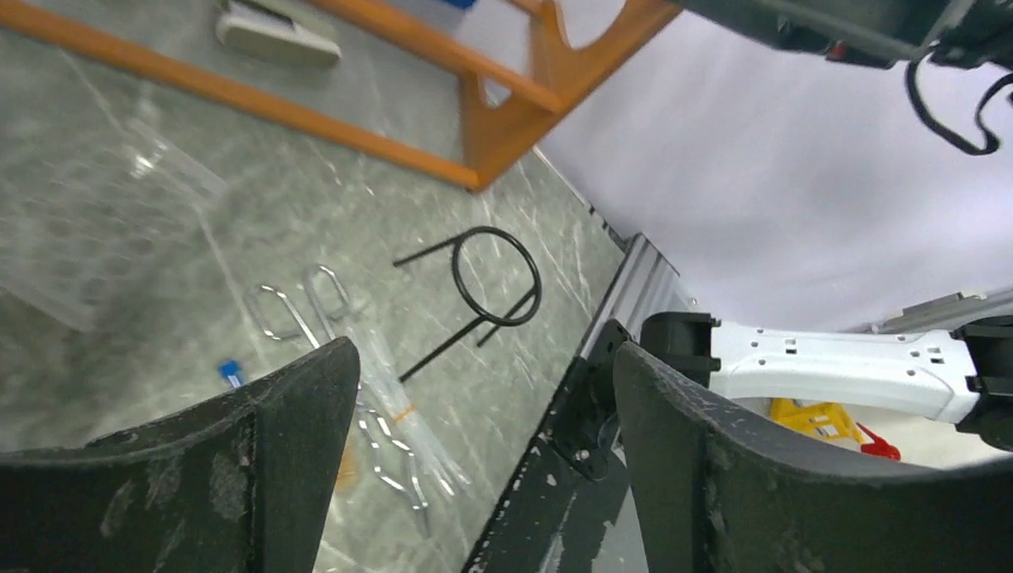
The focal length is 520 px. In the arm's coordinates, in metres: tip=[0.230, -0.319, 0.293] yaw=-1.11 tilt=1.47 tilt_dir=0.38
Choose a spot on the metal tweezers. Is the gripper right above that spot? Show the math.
Metal tweezers: pixel (367, 414)
Spot straight below the gripper: (250, 492)
Gap right in the image ≈ 0.072 m
Gap up in the image ≈ 0.068 m
Image right, in the arm's axes = (cos(yaw), sin(yaw)) = (cos(-1.11), sin(-1.11)) = (0.445, -0.896)
Image up, in the arm's axes = (-sin(yaw), cos(yaw)) = (0.896, 0.445)
Move = gap right × image right + gap up × image up = 0.072 × (0.445, -0.896) + 0.068 × (0.896, 0.445) = (0.093, -0.034) m
Goal = tip + move = (0.230, -0.319) + (0.093, -0.034) = (0.323, -0.353) m
Distance to move = √(0.093² + (-0.034)²) = 0.099 m
Lined up (within 0.02 m)? 0.099 ≥ 0.02, so no
